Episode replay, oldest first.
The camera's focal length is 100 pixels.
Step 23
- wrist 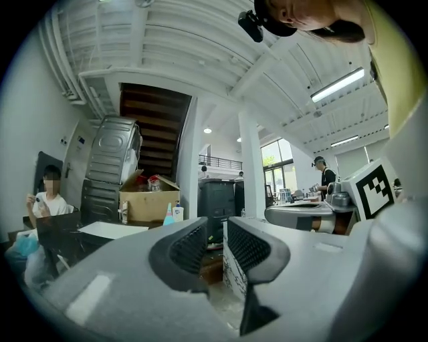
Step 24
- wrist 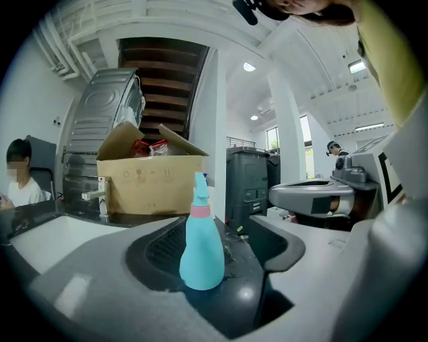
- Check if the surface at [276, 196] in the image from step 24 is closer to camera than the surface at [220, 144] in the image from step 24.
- Yep.
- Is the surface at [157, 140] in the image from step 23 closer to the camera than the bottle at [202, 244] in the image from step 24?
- Nope.
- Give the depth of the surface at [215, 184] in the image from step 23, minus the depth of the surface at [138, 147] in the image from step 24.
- 2.5 ft.
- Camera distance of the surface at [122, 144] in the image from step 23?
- 3.0 ft.
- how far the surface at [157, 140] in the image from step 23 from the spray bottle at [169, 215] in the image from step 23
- 6.9 ft.
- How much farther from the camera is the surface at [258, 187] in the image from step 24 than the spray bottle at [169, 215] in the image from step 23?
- 1.7 ft.
